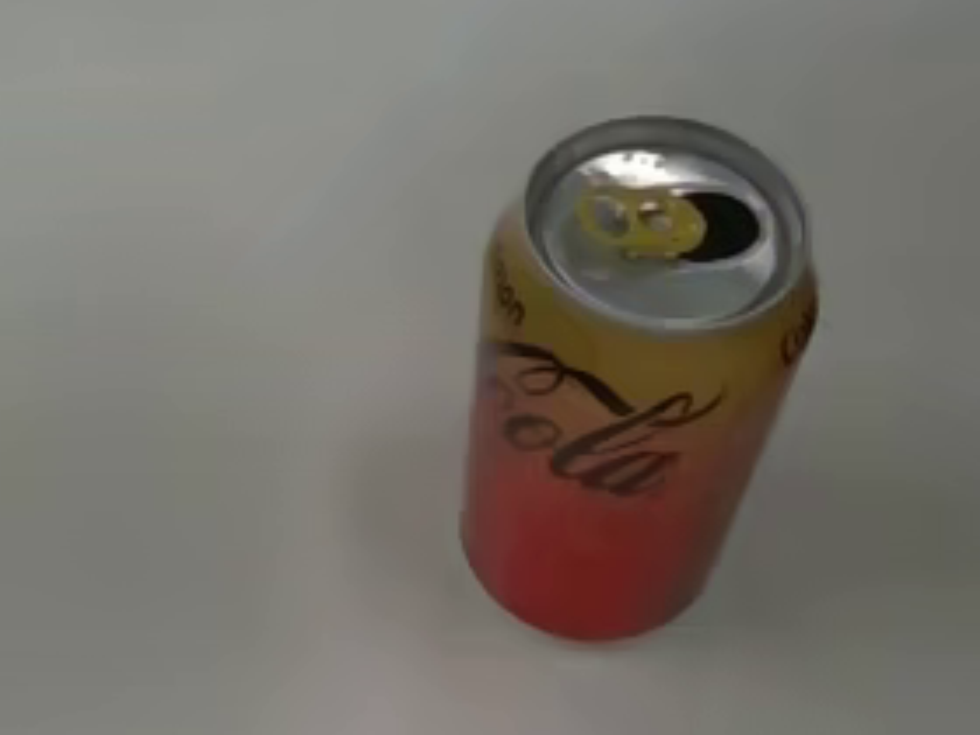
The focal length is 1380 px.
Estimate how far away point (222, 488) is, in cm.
37.2
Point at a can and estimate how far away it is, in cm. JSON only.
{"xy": [638, 327], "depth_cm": 24.9}
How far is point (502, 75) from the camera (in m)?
0.454
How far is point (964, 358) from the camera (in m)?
0.393
